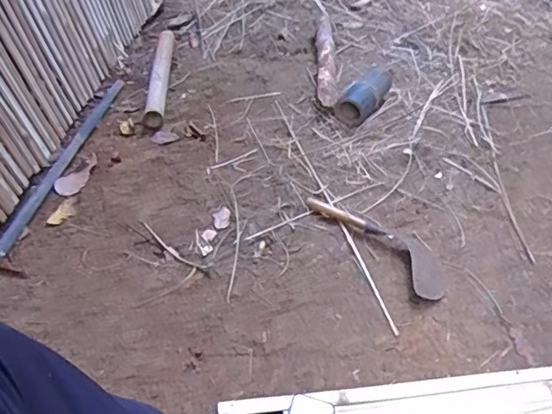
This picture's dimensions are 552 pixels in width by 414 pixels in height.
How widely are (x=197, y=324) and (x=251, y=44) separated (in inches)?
50.56

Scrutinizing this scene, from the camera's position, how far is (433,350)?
42.31 inches

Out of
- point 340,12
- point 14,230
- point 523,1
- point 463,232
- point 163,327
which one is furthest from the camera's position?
point 523,1

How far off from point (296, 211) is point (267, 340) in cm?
38.0

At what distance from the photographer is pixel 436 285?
1180 mm

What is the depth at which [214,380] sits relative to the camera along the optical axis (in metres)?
0.996

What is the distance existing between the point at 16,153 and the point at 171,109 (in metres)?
0.497

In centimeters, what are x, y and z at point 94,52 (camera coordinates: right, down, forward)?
(-60.7, -51.8, 180.7)

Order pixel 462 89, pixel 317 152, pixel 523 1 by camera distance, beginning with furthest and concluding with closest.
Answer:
pixel 523 1
pixel 462 89
pixel 317 152

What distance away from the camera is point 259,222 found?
1313mm

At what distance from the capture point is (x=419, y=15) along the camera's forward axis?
226.9cm

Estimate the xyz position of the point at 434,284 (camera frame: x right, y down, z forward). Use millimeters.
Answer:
(339, 168, 1180)

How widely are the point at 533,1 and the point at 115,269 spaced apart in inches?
92.04

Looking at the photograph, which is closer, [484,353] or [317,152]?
[484,353]

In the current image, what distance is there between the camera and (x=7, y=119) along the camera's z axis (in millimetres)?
1326

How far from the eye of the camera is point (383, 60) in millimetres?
1976

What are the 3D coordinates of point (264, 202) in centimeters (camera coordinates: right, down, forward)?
(-3.0, -1.0, 138.0)

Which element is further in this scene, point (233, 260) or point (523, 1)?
point (523, 1)

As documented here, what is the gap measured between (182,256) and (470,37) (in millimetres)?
1530

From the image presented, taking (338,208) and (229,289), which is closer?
(229,289)

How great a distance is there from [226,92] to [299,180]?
21.05 inches

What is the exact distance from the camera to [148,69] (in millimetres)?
1891

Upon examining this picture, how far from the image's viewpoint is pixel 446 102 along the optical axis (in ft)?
5.793
